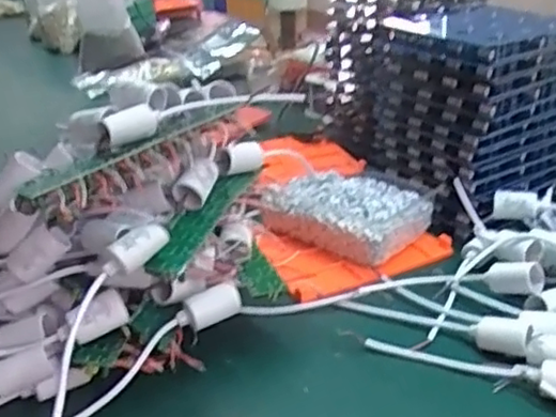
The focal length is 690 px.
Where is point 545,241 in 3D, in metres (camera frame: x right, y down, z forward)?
(0.259, 0.032, 0.659)

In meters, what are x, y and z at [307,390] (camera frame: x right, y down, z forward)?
(0.024, 0.149, 0.563)

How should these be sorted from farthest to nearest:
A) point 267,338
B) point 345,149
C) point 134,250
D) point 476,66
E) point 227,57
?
point 227,57
point 345,149
point 476,66
point 267,338
point 134,250

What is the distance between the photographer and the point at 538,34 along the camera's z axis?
745 mm

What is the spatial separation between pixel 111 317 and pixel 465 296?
33.8 centimetres

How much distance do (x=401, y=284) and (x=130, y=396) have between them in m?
0.283

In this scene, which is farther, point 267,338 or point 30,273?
point 267,338

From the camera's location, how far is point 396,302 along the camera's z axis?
2.189 ft

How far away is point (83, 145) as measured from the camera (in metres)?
0.607

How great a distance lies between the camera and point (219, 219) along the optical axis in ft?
1.981

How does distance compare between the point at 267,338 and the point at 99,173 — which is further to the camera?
the point at 267,338

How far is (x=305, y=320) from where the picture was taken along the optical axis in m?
0.653

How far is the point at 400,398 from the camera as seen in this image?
547mm

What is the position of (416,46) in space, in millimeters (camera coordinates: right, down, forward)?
(162, -189, 799)

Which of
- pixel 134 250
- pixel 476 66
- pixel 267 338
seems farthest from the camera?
pixel 476 66

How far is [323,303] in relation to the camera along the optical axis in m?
0.668

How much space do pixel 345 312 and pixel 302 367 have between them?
0.279 ft

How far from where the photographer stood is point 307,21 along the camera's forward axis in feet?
4.810

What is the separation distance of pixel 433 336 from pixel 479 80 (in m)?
0.273

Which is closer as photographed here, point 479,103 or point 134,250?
point 134,250

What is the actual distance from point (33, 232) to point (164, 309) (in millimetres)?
127

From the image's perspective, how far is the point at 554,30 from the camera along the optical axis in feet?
2.478

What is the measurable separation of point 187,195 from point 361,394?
22.5cm
